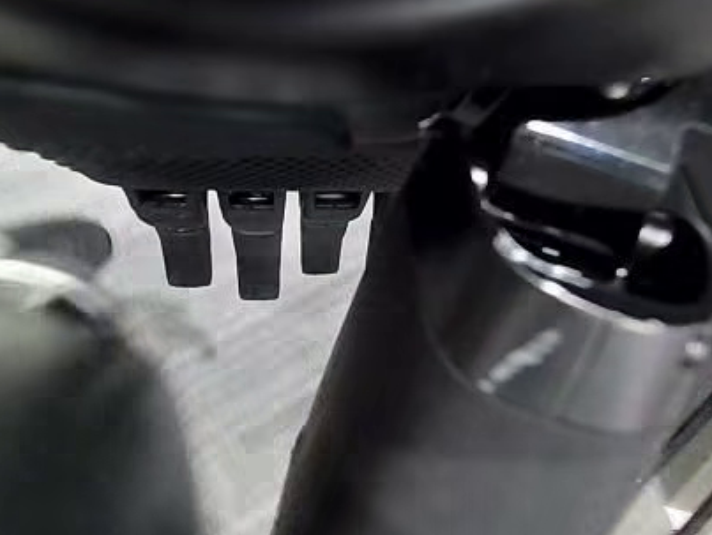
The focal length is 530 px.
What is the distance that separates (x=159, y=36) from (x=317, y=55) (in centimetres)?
1.5

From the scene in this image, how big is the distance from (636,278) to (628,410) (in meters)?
0.016

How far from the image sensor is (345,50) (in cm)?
5.1

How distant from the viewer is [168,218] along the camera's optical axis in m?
0.136

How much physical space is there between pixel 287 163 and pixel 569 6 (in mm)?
48

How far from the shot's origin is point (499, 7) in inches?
1.88

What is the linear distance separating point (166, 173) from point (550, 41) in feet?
0.205

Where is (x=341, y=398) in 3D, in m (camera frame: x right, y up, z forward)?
(-0.002, -0.018, 0.076)

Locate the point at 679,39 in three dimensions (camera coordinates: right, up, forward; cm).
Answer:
(3.1, 2.2, 5.3)

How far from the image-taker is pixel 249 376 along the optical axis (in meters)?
0.616

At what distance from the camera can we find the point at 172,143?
2.64 inches

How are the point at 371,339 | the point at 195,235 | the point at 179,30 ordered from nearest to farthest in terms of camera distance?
the point at 179,30
the point at 371,339
the point at 195,235

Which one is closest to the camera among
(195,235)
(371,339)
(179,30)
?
(179,30)

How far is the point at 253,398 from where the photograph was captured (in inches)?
24.30

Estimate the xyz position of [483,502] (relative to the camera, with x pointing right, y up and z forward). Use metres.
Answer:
(0.015, -0.027, 0.064)

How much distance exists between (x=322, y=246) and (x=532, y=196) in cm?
9.6

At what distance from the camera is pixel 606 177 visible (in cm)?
6.5

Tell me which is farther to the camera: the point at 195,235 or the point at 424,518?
the point at 195,235

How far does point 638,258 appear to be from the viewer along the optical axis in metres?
0.066

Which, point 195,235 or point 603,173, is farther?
point 195,235

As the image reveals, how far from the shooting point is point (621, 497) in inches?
2.54

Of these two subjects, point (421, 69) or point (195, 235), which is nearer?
point (421, 69)
